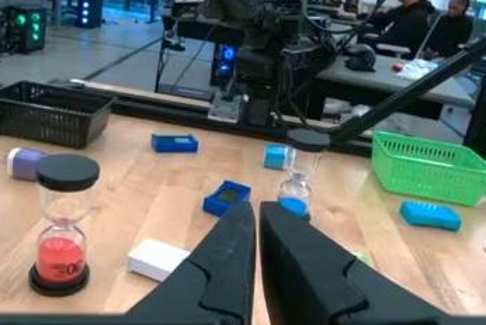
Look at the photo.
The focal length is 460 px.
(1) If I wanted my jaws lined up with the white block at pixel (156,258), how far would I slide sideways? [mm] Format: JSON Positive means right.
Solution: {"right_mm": -56}
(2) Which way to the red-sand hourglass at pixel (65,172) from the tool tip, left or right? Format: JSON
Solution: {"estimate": "left"}
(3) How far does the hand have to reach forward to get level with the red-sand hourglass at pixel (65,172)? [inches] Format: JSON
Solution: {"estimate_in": 7.6}
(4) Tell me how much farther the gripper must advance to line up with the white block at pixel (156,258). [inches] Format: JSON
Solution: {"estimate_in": 8.8}
